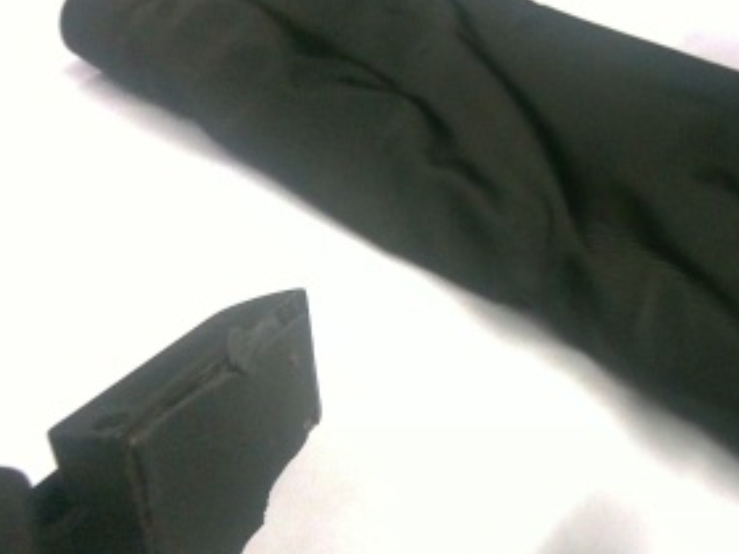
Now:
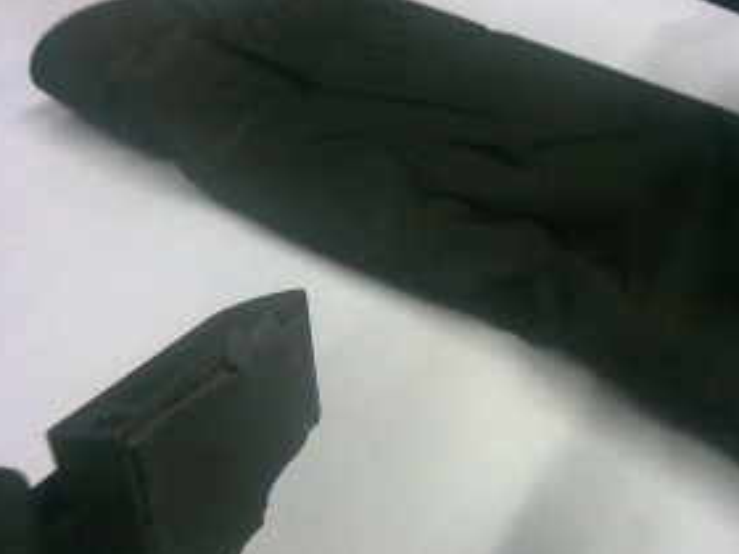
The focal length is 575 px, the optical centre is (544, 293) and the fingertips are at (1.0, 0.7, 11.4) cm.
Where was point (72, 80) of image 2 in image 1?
[98, 33]
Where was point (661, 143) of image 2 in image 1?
[716, 123]
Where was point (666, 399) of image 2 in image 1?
[696, 401]
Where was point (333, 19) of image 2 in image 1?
out of view
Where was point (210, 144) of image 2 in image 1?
[231, 100]
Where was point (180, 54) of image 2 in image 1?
[202, 5]
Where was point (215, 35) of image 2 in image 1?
out of view
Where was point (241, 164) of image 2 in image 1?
[261, 121]
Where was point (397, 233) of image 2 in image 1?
[411, 204]
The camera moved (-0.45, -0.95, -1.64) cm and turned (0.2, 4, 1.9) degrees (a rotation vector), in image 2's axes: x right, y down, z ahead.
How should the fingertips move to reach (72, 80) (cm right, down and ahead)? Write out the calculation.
Same point in image 1: (98, 33)
Lens distortion: small
Corrected for the turn = (98, 33) rotated by (-0.2, -4, -1.9) degrees = (22, 36)
Parallax in x = 22 - 72 = -50 px
Pixels from centre = 22 - 544 = -522 px
Depth = (focal length · move right - pixels from centre · move ahead) / parallax = (575 · (-0.45) - (-522) · (-1.64)) / (-50) = (-258.75 - 856.08) / (-50) = -1114.83 / (-50) = 22.3 cm
Right of the camera ≈ -18.5 cm
Down from the camera ≈ -8.4 cm
From the fingertips = (right, down, depth) - fingertips = (-18.5, -8.4, 22.3) - (1.0, 0.7, 11.4) = (-19.5, -9.1, 10.9) cm
Would closing now pinch that exact spot? no
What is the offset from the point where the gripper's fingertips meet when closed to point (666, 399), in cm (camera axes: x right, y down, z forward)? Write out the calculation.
Same point in image 1: (696, 401)
Lens distortion: small
Corrected for the turn = (696, 401) rotated by (-0.2, -4, -1.9) degrees = (657, 397)
Parallax in x = 657 - 666 = -9 px, too small to triangulate
Depth ≈ 18.8 cm
Right of the camera = (x - centre x) · depth / focal length = (666 - 544) · 18.8 / 575 = 4.0 cm
Down from the camera = (y - centre y) · depth / focal length = (399 - 293) · 18.8 / 575 = 3.5 cm
From the fingertips = (right, down, depth) - fingertips = (4.0, 3.5, 18.8) - (1.0, 0.7, 11.4) = (3.0, 2.8, 7.4) cm
Would closing now pinch that exact spot? no
